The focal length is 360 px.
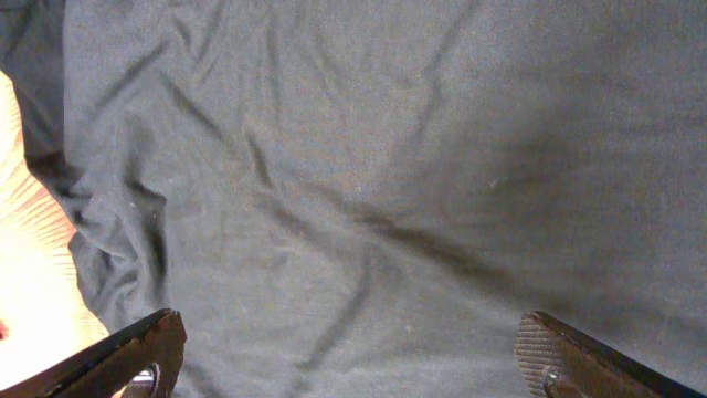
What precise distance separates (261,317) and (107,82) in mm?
215

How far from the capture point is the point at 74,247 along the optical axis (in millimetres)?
351

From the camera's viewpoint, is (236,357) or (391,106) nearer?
(391,106)

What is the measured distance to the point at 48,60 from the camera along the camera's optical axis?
289 millimetres

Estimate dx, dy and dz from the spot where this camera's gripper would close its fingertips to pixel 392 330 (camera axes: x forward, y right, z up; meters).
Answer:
(0.138, 0.028, -0.051)

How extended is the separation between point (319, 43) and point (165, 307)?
0.270m

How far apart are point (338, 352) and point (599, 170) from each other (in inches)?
7.77

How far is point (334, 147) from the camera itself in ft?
0.697

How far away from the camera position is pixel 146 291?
32.6cm

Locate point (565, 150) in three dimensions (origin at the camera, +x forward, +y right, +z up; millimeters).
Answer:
(167, 101, 22)

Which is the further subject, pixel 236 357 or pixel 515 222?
pixel 236 357

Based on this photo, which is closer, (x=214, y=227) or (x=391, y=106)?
(x=391, y=106)

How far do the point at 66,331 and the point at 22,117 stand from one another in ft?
0.800

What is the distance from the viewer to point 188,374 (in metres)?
0.338

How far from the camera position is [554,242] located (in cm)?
18.0

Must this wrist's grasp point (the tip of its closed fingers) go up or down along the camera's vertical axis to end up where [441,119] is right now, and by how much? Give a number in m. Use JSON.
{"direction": "up", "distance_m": 0.075}

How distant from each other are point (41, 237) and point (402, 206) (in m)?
0.392

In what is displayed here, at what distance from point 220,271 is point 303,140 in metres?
0.133

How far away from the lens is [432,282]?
212 millimetres

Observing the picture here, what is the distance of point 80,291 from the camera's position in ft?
1.220

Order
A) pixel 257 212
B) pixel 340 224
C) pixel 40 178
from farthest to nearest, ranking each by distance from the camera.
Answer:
pixel 40 178 > pixel 257 212 > pixel 340 224

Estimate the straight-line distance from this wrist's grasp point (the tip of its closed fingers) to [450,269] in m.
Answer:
0.125

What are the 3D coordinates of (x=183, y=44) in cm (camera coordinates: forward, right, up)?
(23.3, -10.9, 10.0)

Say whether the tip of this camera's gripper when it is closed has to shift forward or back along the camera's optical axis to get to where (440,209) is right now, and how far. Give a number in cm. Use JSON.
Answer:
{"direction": "forward", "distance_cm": 10.3}

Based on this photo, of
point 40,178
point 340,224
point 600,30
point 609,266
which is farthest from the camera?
point 40,178

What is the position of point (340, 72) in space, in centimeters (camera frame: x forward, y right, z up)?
(19.8, -0.5, 6.9)

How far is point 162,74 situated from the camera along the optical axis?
0.811 ft
